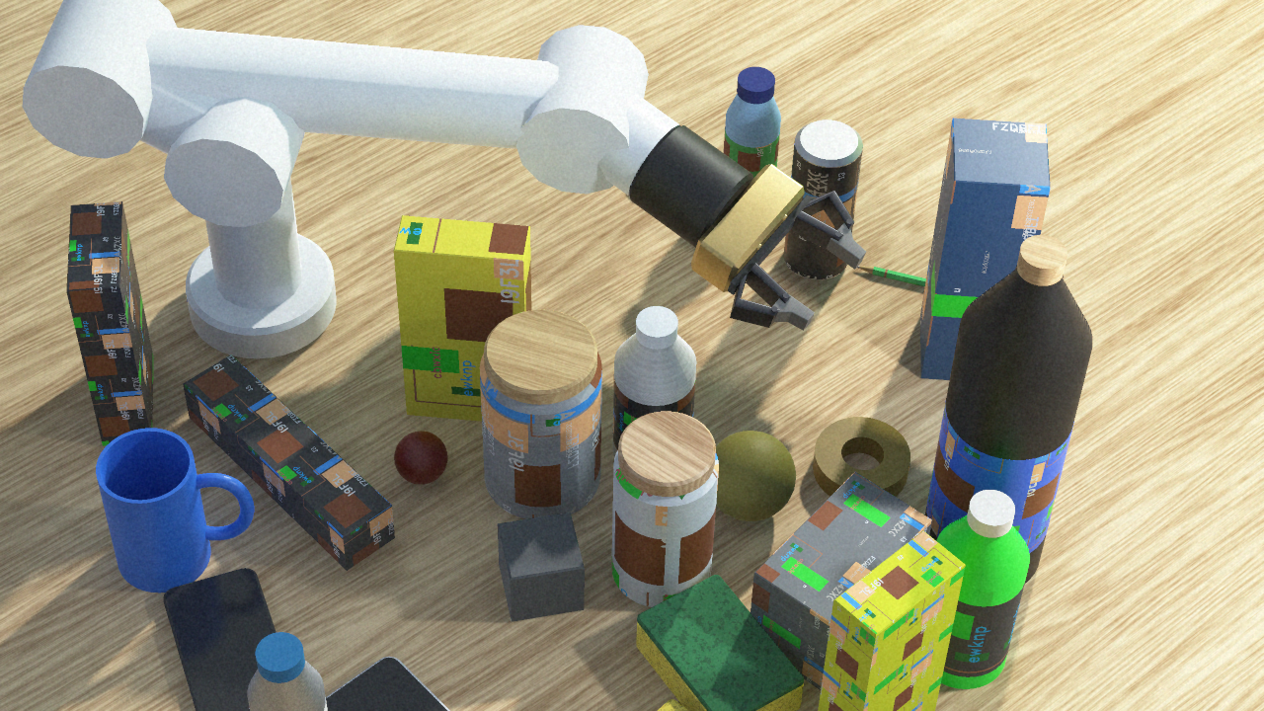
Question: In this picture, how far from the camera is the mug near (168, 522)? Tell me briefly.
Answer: About 1.63 metres.

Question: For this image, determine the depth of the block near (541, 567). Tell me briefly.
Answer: 1.64 metres or so.

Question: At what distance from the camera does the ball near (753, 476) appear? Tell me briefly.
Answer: About 1.69 metres.

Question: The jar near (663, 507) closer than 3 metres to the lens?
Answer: Yes

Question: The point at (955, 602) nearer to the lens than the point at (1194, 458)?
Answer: Yes

